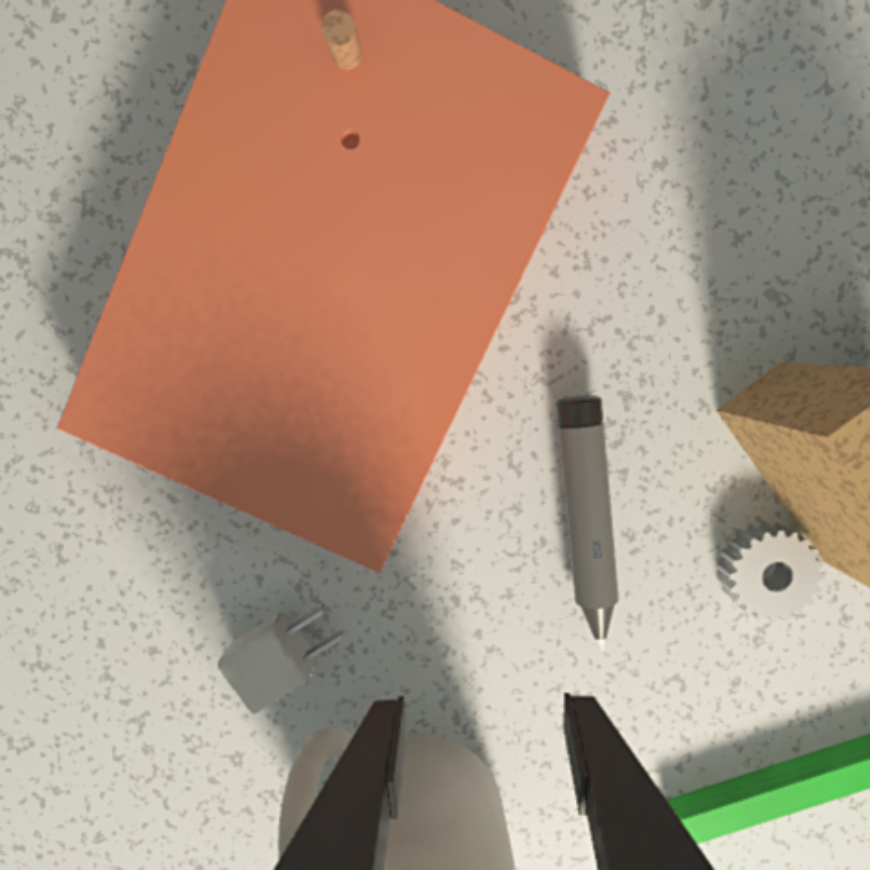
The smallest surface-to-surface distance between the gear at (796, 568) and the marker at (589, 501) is 4.3cm.
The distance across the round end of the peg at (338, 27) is 1.0cm.
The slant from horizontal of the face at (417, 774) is 87 deg.
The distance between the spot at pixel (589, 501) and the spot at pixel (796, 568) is 8.8cm.
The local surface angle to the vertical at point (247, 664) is 89 deg.
